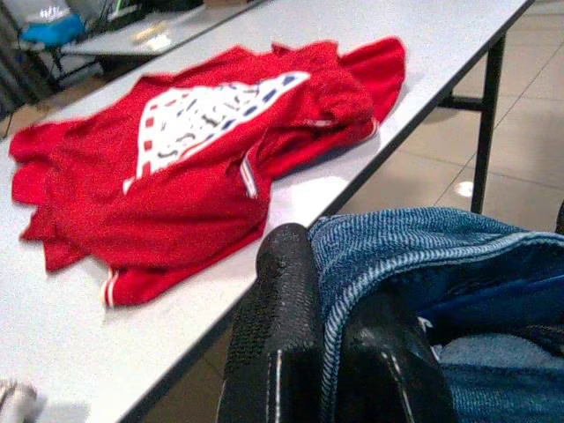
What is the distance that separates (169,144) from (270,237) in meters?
0.383

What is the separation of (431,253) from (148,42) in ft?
4.148

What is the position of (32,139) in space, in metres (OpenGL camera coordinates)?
(-0.426, 0.129, -0.597)

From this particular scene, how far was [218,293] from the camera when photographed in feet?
0.900

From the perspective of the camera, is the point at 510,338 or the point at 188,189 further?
the point at 188,189

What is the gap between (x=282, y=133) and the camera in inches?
15.01

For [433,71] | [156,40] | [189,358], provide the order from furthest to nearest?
1. [156,40]
2. [433,71]
3. [189,358]

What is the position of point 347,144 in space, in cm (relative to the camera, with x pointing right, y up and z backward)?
(6.6, 7.4, -37.3)

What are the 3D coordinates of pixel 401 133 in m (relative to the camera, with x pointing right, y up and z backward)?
(0.123, 0.087, -0.376)

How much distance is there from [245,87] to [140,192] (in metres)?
0.220

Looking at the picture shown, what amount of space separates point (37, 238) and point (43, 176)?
5.86 inches

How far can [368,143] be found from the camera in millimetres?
370

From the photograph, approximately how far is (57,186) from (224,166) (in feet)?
0.807

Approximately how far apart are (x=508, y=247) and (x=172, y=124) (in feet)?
1.446

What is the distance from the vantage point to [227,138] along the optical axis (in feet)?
1.238

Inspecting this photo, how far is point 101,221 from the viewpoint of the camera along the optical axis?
33.3 cm

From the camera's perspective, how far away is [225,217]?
0.965ft

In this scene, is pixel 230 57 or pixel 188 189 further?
pixel 230 57

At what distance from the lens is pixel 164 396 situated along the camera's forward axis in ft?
0.779

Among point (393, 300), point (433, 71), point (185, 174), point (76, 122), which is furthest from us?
point (76, 122)

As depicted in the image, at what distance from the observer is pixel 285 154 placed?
37.1cm

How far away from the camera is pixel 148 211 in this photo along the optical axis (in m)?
0.310

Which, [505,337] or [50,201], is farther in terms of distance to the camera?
[50,201]
